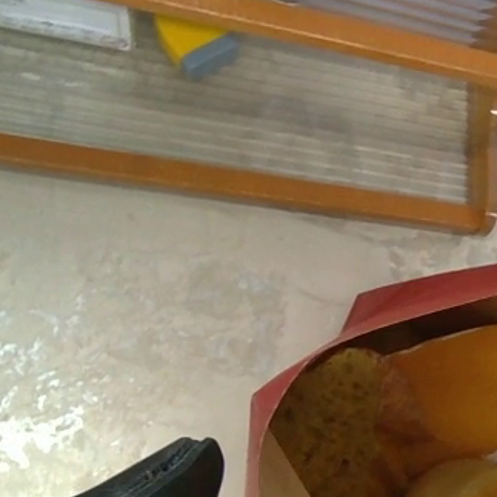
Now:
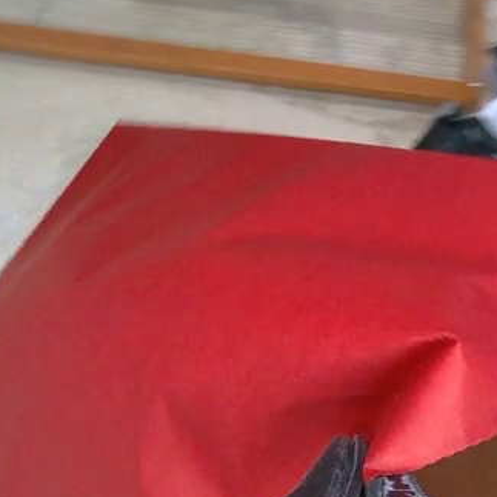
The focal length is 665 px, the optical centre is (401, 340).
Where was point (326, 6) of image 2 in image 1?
[342, 117]
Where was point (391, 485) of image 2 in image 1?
on the gripper
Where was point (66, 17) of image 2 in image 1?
[79, 123]
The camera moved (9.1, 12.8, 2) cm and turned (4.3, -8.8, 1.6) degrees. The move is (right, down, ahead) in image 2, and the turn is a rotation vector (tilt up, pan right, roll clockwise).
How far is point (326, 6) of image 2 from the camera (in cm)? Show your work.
Match in image 1: (342, 117)
Lens distortion: small
Corrected for the turn = (342, 117) rotated by (-4.3, 8.8, -1.6) degrees = (439, 172)
Parallax in y = 172 - 6 = 166 px
Pixels from centre = 172 - 340 = -168 px
Depth = (focal length * move down - pixels from centre * move ahead) / parallax = (665 * 12.8 - (-168) * 2) / 166 = (8512 - (-336)) / 166 = 8848 / 166 = 53.3 cm
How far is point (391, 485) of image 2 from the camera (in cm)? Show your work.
Match in image 1: it moves with the camera, so can't triangulate
Estimated depth: about 10.9 cm
